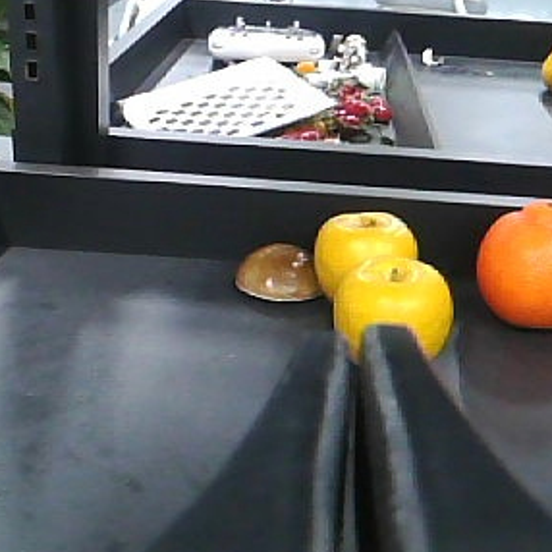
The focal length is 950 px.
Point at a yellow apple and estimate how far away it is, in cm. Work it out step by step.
Location: (392, 305)
Endpoints: (334, 305), (452, 305)
Size in the image = 452 - 334 = 118 px
Physical size ≈ 8.1 cm
Depth = focal length * physical size / size in the image = 950 * 8.1 / 118 = 65.2 cm
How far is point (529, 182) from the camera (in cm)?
89.6
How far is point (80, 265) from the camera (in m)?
0.78
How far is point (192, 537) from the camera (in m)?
0.07
